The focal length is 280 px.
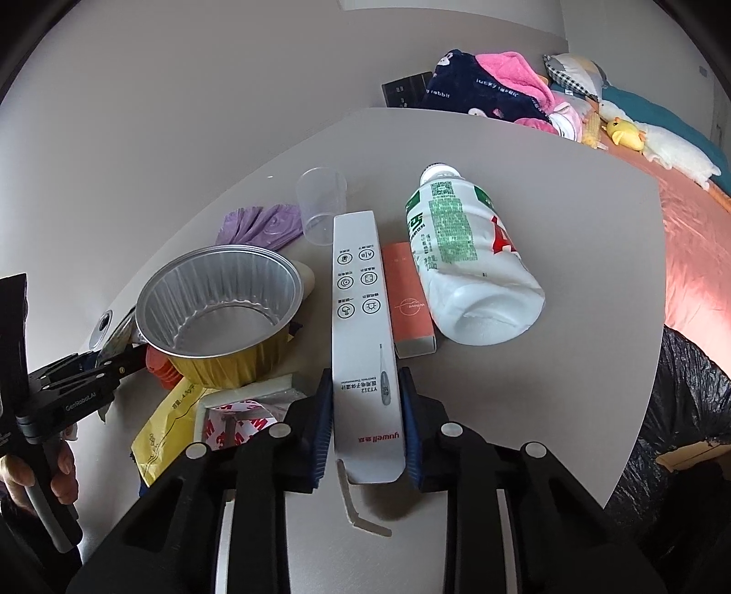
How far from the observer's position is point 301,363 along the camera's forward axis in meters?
0.153

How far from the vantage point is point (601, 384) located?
0.334 ft

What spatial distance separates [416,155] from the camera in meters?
0.267

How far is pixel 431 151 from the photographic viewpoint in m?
0.267

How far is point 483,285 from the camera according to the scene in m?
0.103

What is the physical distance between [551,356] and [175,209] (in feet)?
1.433

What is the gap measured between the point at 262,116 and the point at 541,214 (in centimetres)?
38.7

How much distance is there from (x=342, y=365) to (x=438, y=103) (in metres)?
0.571

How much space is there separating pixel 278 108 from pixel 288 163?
0.105 m

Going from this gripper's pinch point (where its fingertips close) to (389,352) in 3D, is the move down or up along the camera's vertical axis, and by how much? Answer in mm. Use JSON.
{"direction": "up", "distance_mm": 19}

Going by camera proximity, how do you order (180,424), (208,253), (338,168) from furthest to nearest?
(338,168) → (208,253) → (180,424)

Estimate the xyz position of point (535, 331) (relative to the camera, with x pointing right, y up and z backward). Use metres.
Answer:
(0.089, -0.013, -0.130)

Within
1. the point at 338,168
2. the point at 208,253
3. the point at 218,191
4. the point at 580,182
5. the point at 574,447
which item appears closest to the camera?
the point at 574,447

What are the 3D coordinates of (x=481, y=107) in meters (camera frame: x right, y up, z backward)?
(0.212, 0.375, -0.391)

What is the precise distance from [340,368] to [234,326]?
0.262ft

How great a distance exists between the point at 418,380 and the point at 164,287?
0.460 ft

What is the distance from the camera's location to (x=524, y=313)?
0.111 metres

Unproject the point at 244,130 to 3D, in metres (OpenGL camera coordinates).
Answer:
(-0.178, 0.257, -0.316)

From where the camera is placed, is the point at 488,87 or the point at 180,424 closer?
the point at 180,424

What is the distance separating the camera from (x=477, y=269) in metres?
0.115

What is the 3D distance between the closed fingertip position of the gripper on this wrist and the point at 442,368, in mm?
37

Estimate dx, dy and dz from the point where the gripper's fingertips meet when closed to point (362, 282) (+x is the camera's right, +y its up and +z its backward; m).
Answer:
(-0.003, 0.049, -0.007)

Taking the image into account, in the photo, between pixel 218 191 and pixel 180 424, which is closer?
pixel 180 424

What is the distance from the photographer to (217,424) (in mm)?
115

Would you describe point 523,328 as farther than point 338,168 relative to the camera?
No

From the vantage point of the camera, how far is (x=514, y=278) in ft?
0.366

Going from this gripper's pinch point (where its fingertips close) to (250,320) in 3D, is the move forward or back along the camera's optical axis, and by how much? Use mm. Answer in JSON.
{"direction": "forward", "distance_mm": 25}
